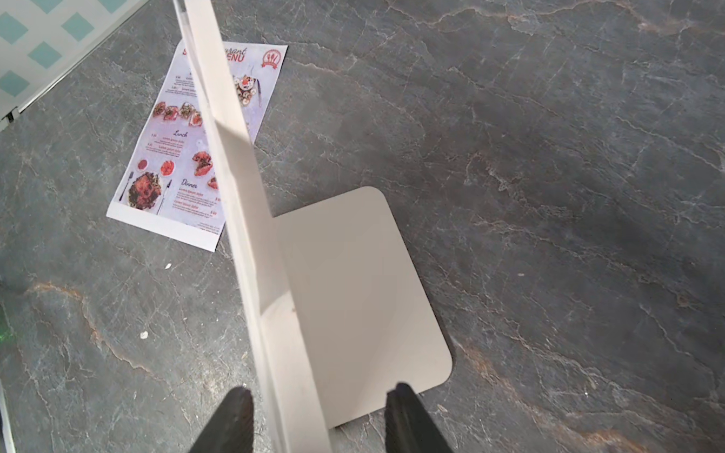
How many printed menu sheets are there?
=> There is one printed menu sheet.
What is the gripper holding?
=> The gripper doesn't appear to be holding anything, as its fingers are apart with visible gaps between them and the white stand.
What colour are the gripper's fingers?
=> The gripper's fingers are black.
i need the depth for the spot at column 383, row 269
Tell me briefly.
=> Looks like 29.2 centimeters.
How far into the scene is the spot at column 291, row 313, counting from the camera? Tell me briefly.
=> It's roughly 8.2 centimeters from the lens.
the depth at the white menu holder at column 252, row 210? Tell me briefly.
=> Depth: 9.2 centimeters.
